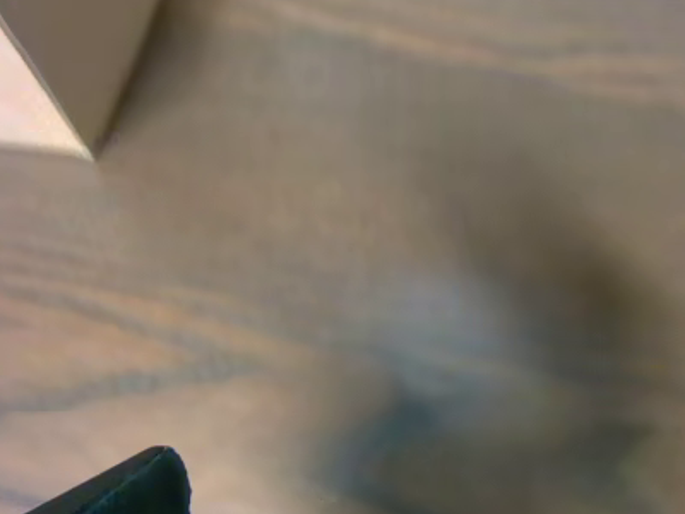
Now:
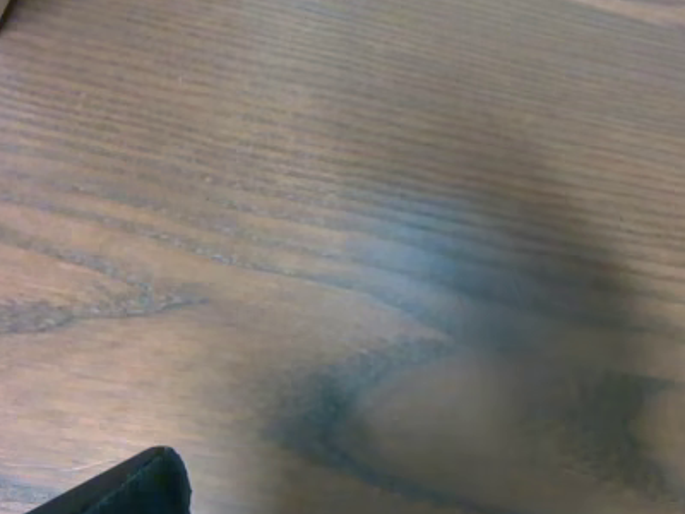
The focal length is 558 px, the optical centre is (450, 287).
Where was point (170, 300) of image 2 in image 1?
[232, 367]
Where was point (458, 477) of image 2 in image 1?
[470, 513]
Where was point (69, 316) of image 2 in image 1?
[154, 382]
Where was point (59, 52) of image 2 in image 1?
[143, 165]
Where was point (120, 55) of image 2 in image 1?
[190, 165]
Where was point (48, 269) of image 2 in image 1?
[137, 344]
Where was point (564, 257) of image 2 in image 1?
[560, 320]
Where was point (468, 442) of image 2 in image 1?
[479, 483]
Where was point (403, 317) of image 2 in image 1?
[423, 377]
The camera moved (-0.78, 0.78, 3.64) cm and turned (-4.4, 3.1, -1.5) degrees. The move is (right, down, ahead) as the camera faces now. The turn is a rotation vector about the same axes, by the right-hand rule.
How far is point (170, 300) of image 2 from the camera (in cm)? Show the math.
Match in image 1: (232, 367)
Lens distortion: small
Corrected for the turn = (232, 367) rotated by (4.4, -3.1, 1.5) degrees = (197, 319)
Disparity in x = 197 - 170 = 27 px
Pixels from centre = 197 - 450 = -253 px
Depth = (focal length × move right - pixels from centre × move ahead) / disparity = (558 × (-0.78) - (-253) × 3.64) / 27 = (-435.24 - (-920.92)) / 27 = 485.68 / 27 = 18.0 cm
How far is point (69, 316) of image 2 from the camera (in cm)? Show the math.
Match in image 1: (154, 382)
Lens distortion: small
Corrected for the turn = (154, 382) rotated by (4.4, -3.1, 1.5) degrees = (115, 332)
Disparity in x = 115 - 69 = 46 px
Pixels from centre = 115 - 450 = -335 px
Depth = (focal length × move right - pixels from centre × move ahead) / disparity = (558 × (-0.78) - (-335) × 3.64) / 46 = (-435.24 - (-1219.4)) / 46 = 784.16 / 46 = 17.0 cm
